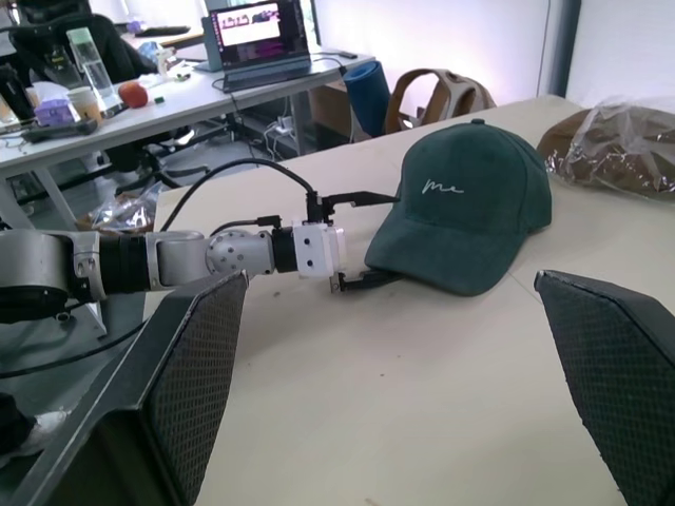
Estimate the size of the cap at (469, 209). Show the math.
Physical size ≈ 16.3 cm
Edges: (401, 183), (529, 233)
Size in pixels = sqrt((529 - 401)^2 + (233 - 183)^2) = 137 px
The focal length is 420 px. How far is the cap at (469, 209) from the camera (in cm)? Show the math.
Distance from the camera = focal length * physical size / size in pixels = 420 * 16.3 / 137 = 50.0 cm
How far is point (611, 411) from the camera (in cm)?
7.4
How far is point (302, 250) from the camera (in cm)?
40.0
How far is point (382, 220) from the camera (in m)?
0.57
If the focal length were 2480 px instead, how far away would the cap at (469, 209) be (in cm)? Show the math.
Distance from the camera = focal length * physical size / size in pixels = 2480 * 16.3 / 137 = 295.1 cm
